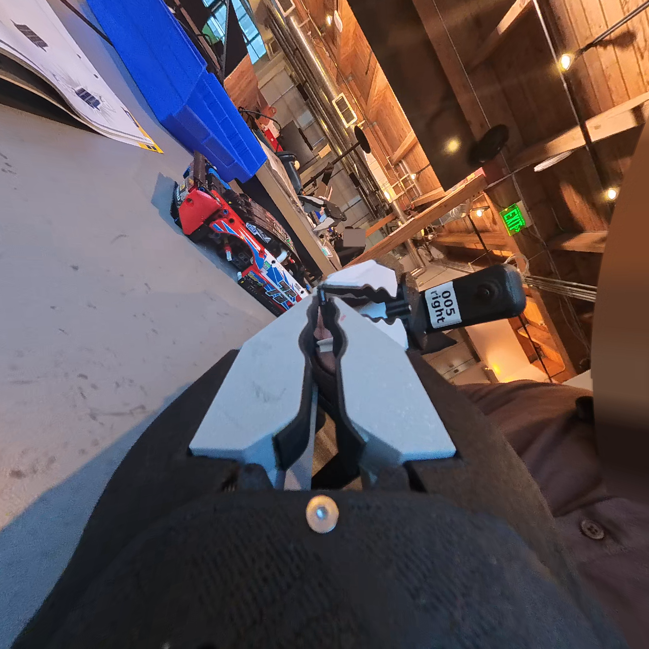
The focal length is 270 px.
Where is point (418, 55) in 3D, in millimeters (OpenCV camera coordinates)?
(1147, -3277, 3318)

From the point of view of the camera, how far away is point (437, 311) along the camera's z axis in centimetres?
26.5

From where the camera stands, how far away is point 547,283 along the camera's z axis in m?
3.694

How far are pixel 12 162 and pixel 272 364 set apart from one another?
0.633 feet

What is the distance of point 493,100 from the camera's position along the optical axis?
3284 mm

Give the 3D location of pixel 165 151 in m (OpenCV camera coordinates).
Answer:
(-0.215, -0.234, 0.368)

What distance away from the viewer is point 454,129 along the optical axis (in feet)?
11.582

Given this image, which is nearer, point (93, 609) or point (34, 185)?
point (93, 609)

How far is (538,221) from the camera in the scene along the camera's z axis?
3.619 meters

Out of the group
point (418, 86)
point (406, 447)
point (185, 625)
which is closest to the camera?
point (185, 625)

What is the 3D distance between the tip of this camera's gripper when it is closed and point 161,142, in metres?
0.397

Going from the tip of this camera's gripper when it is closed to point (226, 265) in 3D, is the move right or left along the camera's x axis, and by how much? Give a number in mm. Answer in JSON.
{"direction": "left", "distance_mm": 118}

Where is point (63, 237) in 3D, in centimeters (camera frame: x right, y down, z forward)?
(-14.4, -4.8, 15.0)

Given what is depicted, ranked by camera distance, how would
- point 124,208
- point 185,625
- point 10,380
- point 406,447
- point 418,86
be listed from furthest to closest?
1. point 418,86
2. point 124,208
3. point 10,380
4. point 406,447
5. point 185,625

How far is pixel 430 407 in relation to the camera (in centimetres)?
7.5

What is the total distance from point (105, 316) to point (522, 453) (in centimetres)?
35.3

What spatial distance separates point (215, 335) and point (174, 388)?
0.233 feet

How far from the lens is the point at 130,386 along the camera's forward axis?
135 mm

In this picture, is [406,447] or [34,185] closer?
[406,447]

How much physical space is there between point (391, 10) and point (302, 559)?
194.38 inches

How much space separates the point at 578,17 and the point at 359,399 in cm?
395.6

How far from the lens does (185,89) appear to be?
1.291 ft

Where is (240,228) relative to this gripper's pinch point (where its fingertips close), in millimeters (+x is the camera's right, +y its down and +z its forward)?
(-90, -88, 142)

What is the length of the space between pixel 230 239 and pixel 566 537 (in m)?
0.406

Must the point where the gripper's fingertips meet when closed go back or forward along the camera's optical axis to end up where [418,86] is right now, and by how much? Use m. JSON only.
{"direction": "forward", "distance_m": 3.277}

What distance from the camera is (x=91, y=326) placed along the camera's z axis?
0.134m

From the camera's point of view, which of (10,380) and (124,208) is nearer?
(10,380)
